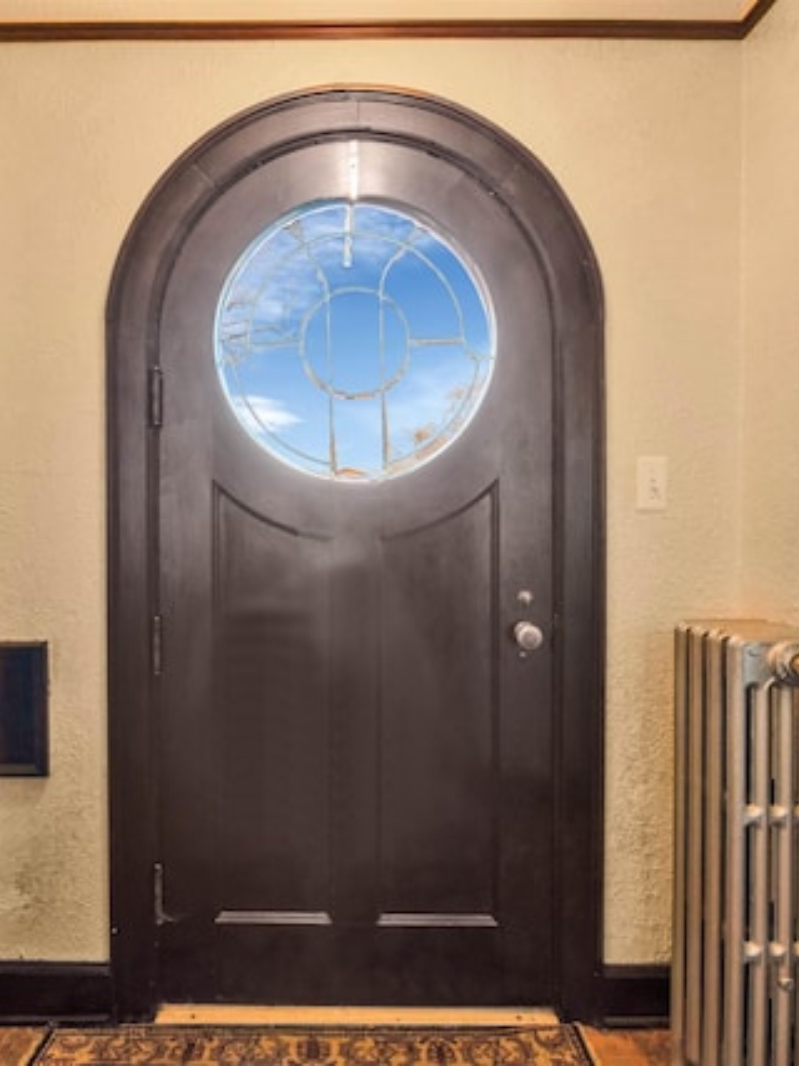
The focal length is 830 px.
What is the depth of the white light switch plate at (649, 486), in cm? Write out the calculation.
Endpoints: (650, 455), (650, 511)
True size ≈ 12.7 cm
Size in the image = 511 − 455 = 56 px
Distance from the camera = focal length × true size ÷ size in the image = 830 × 12.7 ÷ 56 = 188.2 cm
